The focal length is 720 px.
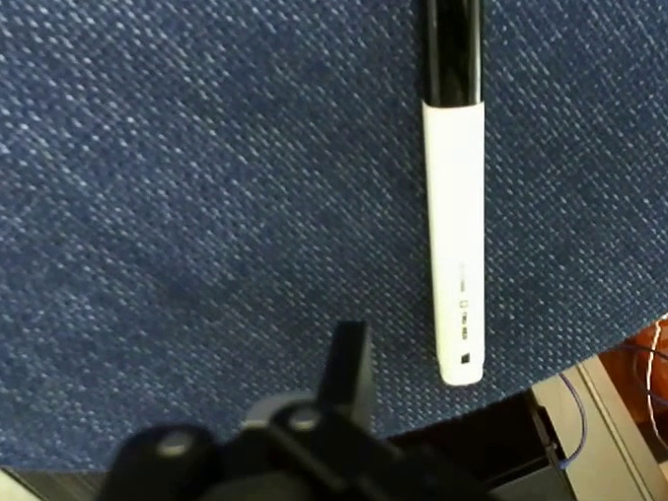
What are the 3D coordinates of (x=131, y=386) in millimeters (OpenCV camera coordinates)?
(-73, 50, 275)

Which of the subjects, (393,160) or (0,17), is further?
(393,160)

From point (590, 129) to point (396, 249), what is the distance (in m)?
0.08

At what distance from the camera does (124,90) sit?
222mm

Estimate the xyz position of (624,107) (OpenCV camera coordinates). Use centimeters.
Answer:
(9.5, -4.7, 22.9)

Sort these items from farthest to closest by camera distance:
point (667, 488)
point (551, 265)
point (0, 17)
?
point (667, 488) → point (551, 265) → point (0, 17)

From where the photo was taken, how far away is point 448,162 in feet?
0.72

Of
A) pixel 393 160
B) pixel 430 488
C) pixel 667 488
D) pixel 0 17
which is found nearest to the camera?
pixel 430 488

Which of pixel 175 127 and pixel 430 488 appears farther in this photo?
pixel 175 127

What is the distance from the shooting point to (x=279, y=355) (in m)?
0.27

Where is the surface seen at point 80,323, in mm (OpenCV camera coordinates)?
(-86, 25, 261)

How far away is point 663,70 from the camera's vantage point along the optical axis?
0.22 m

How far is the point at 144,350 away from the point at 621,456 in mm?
840

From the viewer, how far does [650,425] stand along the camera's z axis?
37.30 inches

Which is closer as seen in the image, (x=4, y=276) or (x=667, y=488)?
(x=4, y=276)

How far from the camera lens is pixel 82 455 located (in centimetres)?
29.0

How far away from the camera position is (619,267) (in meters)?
0.26

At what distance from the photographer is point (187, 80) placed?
0.22 metres

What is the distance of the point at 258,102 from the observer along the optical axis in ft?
0.74

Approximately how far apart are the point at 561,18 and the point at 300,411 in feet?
0.51

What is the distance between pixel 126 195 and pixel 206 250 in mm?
30

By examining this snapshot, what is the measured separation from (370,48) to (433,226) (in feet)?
0.20

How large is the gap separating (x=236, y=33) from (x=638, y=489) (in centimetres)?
87.6
